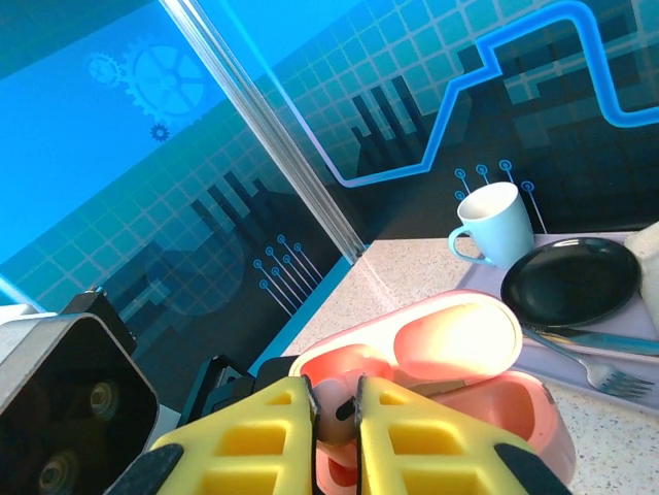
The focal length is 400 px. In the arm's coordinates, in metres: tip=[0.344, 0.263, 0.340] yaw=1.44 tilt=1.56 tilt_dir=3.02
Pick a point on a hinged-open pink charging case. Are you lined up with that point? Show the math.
Hinged-open pink charging case: pixel (451, 344)
Going straight down, the gripper lands at: (336, 401)
Offset right in the image ≈ 0.028 m
Offset up in the image ≈ 0.010 m
Image right, in the arm's axes = (cos(yaw), sin(yaw)) = (cos(1.44), sin(1.44)) = (0.130, 0.991)
Image up, in the arm's axes = (-sin(yaw), cos(yaw)) = (-0.991, 0.130)
Move = offset right * image right + offset up * image up = 0.028 * (0.130, 0.991) + 0.010 * (-0.991, 0.130) = (-0.006, 0.029) m
Goal = tip + move = (0.344, 0.263) + (-0.006, 0.029) = (0.338, 0.292) m
Distance to move = sqrt((-0.006)^2 + 0.029^2) = 0.030 m
Lined up (within 0.02 m)? 0.030 >= 0.02, so no
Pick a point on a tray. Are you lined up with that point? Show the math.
Tray: pixel (539, 361)
Going straight down, the gripper lands at: (336, 401)
Offset right in the image ≈ 0.063 m
Offset up in the image ≈ 0.271 m
Image right, in the arm's axes = (cos(yaw), sin(yaw)) = (cos(1.44), sin(1.44)) = (0.130, 0.991)
Image up, in the arm's axes = (-sin(yaw), cos(yaw)) = (-0.991, 0.130)
Move = offset right * image right + offset up * image up = 0.063 * (0.130, 0.991) + 0.271 * (-0.991, 0.130) = (-0.260, 0.098) m
Goal = tip + move = (0.344, 0.263) + (-0.260, 0.098) = (0.084, 0.361) m
Distance to move = sqrt((-0.260)^2 + 0.098^2) = 0.278 m
Lined up (within 0.02 m)? 0.278 >= 0.02, so no
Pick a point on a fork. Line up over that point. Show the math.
Fork: pixel (608, 378)
Going straight down, the gripper lands at: (336, 401)
Offset right in the image ≈ 0.108 m
Offset up in the image ≈ 0.218 m
Image right, in the arm's axes = (cos(yaw), sin(yaw)) = (cos(1.44), sin(1.44)) = (0.130, 0.991)
Image up, in the arm's axes = (-sin(yaw), cos(yaw)) = (-0.991, 0.130)
Move = offset right * image right + offset up * image up = 0.108 * (0.130, 0.991) + 0.218 * (-0.991, 0.130) = (-0.202, 0.135) m
Goal = tip + move = (0.344, 0.263) + (-0.202, 0.135) = (0.142, 0.398) m
Distance to move = sqrt((-0.202)^2 + 0.135^2) = 0.243 m
Already lined up (within 0.02 m)? 0.243 >= 0.02, so no
